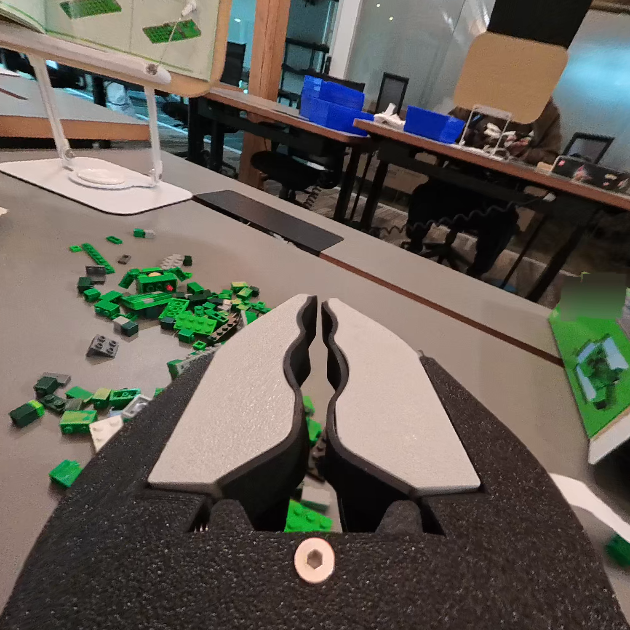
depth at the white stand near (97, 184) (cm): 50.7
farther from viewpoint the spot at pixel (577, 381) vs the spot at pixel (97, 355): spot at pixel (577, 381)
range to the spot at pixel (276, 401) (cm): 8.0
deeper object, the spot at pixel (84, 439) vs the spot at pixel (415, 84): spot at pixel (415, 84)
closest to lens, the spot at pixel (277, 14) or the spot at pixel (96, 299): spot at pixel (96, 299)
